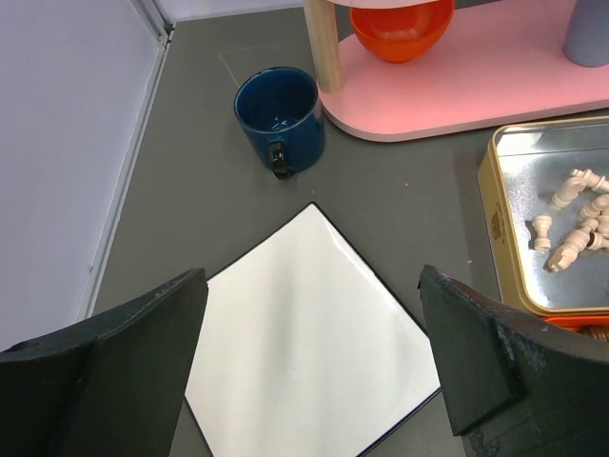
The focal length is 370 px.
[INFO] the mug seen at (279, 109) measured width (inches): 3.3
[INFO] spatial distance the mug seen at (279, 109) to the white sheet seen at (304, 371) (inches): 11.4
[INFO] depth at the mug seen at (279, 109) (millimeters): 437
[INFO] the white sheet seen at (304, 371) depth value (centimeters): 33.6
